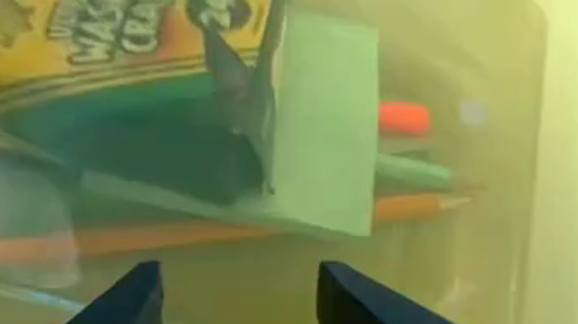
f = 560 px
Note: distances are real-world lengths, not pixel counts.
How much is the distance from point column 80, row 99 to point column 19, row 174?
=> Approximately 3.1 cm.
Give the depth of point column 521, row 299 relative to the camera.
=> About 17.8 cm.
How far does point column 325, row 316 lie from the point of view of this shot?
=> Point column 325, row 316 sits about 10.1 cm away.
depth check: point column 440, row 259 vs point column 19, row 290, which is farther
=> Point column 440, row 259, it's more distant.
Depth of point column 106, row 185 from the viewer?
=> About 16.8 cm.
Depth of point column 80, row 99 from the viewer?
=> I'd say 16.8 cm.
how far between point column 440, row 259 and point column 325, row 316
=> I get 8.9 cm.
